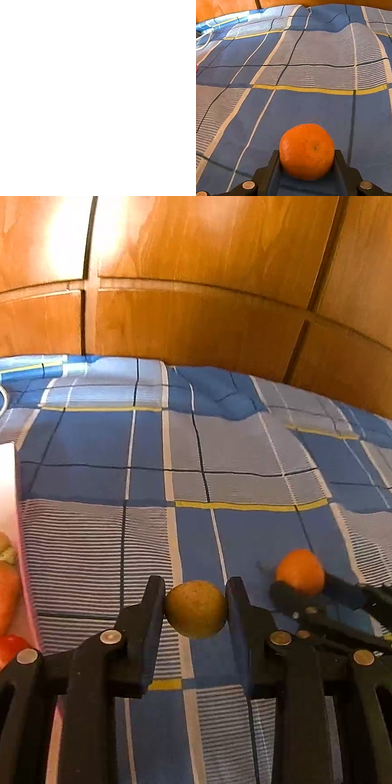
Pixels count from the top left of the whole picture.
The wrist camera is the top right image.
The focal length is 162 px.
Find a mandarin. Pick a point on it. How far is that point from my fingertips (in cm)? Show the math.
Where the fingertips would meet: pixel (308, 155), depth ~ 12.9 cm
Mandarin: pixel (307, 151), depth ~ 10.2 cm
Ahead = object depth - fingertip depth = 10.2 - 12.9 = -2.7 cm
Right of the fingertips ~ 0.0 cm
Down from the fingertips ~ -1.1 cm
Straight-line distance = sqrt(ahead**2 + right**2 + down**2) = sqrt((-2.7)**2 + 0.0**2 + (-1.1)**2) = 2.9 cm
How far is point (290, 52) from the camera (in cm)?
24.2
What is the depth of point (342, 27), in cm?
26.0
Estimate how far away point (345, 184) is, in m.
0.08
